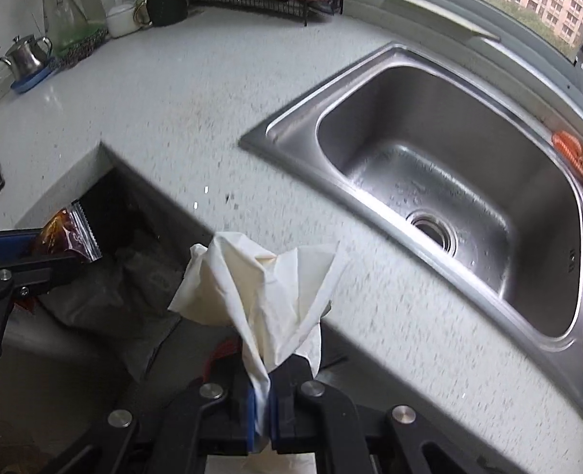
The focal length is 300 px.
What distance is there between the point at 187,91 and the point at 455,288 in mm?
356

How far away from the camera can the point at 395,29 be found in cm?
45.0

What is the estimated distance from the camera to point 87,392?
0.540m

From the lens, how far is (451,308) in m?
0.196

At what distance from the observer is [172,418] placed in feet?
0.195

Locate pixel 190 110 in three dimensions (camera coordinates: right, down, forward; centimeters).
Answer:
(-10.9, -14.4, 29.3)

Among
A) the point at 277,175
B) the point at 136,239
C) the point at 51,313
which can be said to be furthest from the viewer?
the point at 136,239

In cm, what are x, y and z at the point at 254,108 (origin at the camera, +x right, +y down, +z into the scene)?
(-3.7, -14.0, 29.5)

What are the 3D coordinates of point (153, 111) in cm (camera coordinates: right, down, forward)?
(-15.8, -15.2, 29.4)

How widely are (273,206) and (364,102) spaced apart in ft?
0.832

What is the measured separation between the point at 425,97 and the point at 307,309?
19.14 inches

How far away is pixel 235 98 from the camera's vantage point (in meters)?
0.305

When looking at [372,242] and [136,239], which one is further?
[136,239]

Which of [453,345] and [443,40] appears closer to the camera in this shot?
[453,345]

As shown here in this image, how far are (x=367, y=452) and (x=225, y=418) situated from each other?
39mm

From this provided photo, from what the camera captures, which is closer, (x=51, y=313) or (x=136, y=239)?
(x=51, y=313)

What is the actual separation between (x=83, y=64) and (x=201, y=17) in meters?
0.261

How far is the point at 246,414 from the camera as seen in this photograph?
0.069 meters

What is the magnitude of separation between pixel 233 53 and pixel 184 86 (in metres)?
0.107

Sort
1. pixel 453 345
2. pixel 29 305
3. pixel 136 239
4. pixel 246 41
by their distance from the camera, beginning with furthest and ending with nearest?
pixel 136 239 → pixel 246 41 → pixel 453 345 → pixel 29 305

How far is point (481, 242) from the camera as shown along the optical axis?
1.489 feet

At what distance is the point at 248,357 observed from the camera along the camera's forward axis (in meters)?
0.088

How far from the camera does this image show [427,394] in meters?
0.165
